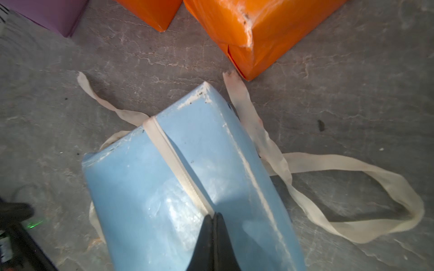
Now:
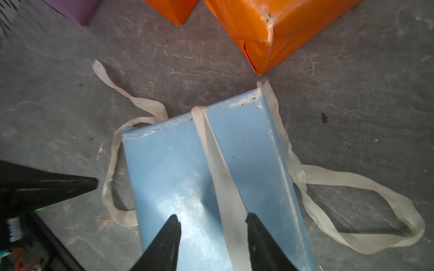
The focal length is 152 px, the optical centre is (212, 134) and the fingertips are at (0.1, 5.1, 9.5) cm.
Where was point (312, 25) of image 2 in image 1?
[302, 23]
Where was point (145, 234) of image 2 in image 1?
[115, 262]
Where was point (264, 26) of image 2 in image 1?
[242, 29]
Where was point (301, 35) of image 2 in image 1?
[290, 35]
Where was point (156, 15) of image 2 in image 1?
[138, 21]
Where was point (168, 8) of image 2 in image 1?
[147, 14]
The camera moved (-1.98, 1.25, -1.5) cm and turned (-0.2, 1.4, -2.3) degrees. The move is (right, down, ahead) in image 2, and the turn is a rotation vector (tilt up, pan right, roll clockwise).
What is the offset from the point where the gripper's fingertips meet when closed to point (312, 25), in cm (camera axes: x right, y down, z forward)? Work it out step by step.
Same point in image 1: (302, 23)
Lens distortion: small, but non-square pixels can throw off triangulation
Depth by eye ≈ 14.1 cm
Right of the camera ≈ 9.4 cm
Down from the camera ≈ -9.5 cm
Offset = (right, down, depth) - fingertips = (9.4, -9.5, 14.1) - (0.1, 5.1, 9.5) = (9.3, -14.6, 4.6) cm
Between the fingers? no
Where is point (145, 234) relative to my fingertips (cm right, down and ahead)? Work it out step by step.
Same point in image 1: (115, 262)
Lens distortion: small
Without the rotation = (115, 262) rotated by (0.2, -1.4, 2.3) degrees = (105, 259)
Disparity in x = 105 - 145 = -40 px
Pixels from centre = 105 - 212 = -107 px
Depth = (focal length · move right - pixels from centre · move ahead) / disparity = (152 · (-1.98) - (-107) · (-1.5)) / (-40) = (-300.96 - 160.5) / (-40) = -461.46 / (-40) = 11.5 cm
Right of the camera ≈ -5.1 cm
Down from the camera ≈ 7.1 cm
Offset = (right, down, depth) - fingertips = (-5.1, 7.1, 11.5) - (0.1, 5.1, 9.5) = (-5.2, 2.0, 2.0) cm
Between the fingers? no
